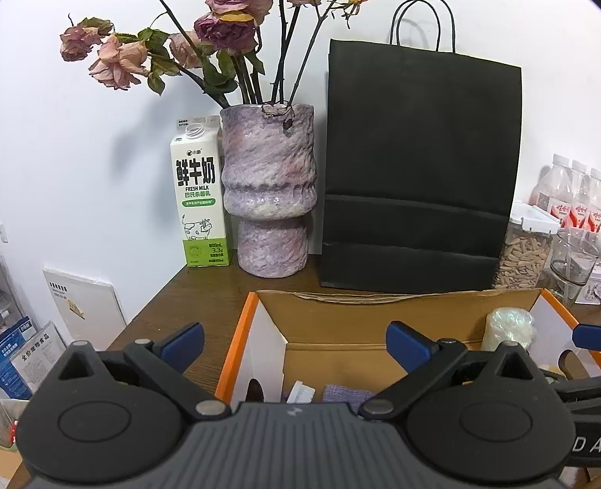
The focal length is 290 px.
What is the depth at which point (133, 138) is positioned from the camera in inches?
19.16

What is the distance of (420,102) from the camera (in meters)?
0.292

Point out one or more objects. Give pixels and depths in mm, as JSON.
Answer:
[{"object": "lavender textured cloth", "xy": [345, 393], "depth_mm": 216}]

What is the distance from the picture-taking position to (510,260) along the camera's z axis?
1.114ft

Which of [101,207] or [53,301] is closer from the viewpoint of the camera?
[101,207]

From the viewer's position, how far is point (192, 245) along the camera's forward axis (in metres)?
0.430

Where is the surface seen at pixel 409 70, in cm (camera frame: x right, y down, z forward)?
(13.1, -20.9, 28.0)

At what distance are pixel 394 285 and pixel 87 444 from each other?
0.389 meters

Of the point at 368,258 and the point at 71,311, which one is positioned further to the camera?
the point at 71,311

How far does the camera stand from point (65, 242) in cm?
64.7

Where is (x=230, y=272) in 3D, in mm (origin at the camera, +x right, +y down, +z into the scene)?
(-107, 43, 432)

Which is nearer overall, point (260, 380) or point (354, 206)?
point (260, 380)

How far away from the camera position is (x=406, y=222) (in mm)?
349

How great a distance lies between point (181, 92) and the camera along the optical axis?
1.432 ft

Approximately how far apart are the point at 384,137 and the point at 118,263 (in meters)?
0.669

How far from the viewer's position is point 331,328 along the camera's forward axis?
272 millimetres

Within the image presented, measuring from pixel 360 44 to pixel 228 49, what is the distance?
0.510 feet

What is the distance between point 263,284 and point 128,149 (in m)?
0.408
